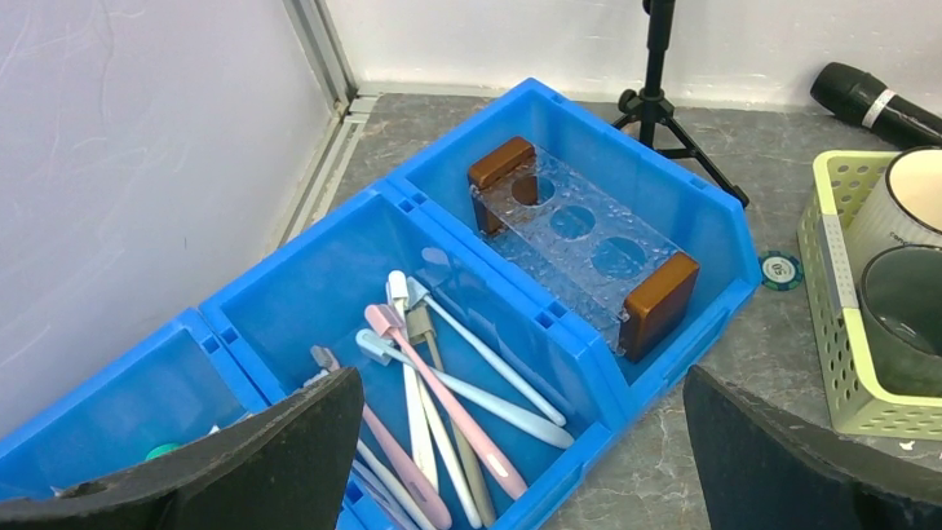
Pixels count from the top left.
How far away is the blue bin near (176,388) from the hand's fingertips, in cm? approximately 32.1 cm
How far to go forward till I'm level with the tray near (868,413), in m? approximately 0.093 m
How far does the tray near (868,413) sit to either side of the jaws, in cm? right 21.9 cm
